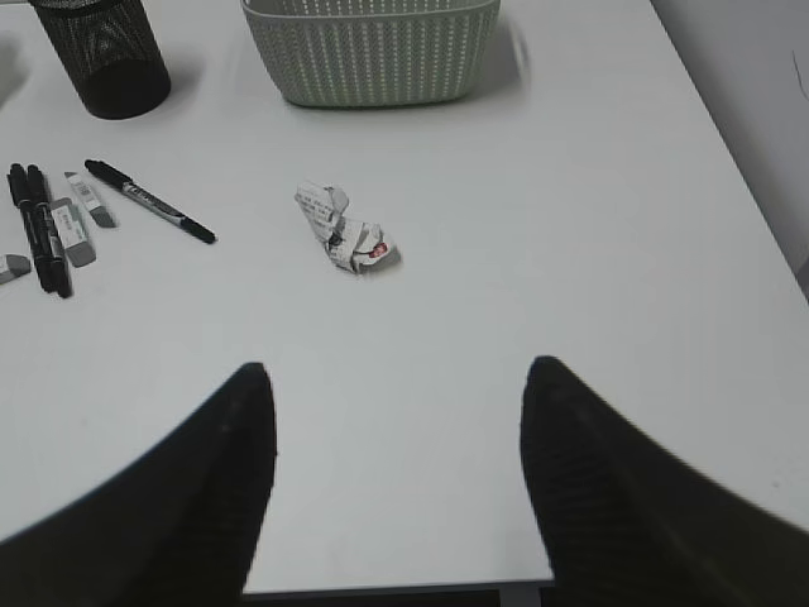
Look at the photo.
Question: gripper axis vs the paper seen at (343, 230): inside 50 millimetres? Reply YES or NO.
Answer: NO.

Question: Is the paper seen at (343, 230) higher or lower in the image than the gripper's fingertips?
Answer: Higher.

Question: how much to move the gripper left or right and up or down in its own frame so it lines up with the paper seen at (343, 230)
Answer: 34 millimetres left; 70 millimetres down.

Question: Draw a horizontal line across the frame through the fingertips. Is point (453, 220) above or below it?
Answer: Above.

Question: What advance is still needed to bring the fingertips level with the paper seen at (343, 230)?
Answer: Approx. 299 millimetres.

